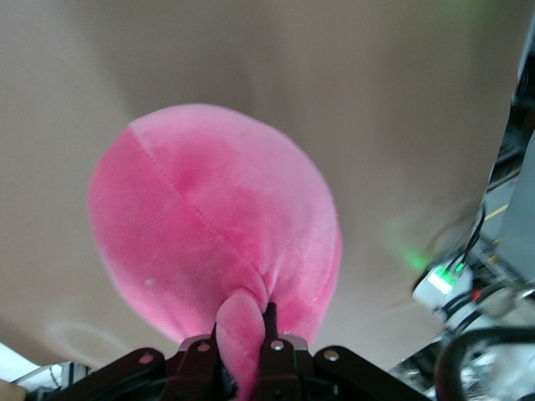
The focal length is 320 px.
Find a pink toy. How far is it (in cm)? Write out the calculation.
Pixel: (214, 223)
Edge pixels: (114, 141), (321, 318)
Span in the image = √((321 - 114)² + (318 - 141)²) = 272 px
Real span ≈ 18.3 cm
Depth = focal length · real span / span in the image = 320 · 18.3 / 272 = 21.5 cm
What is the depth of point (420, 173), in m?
0.812
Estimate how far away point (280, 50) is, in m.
0.487
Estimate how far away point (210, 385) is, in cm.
9.4
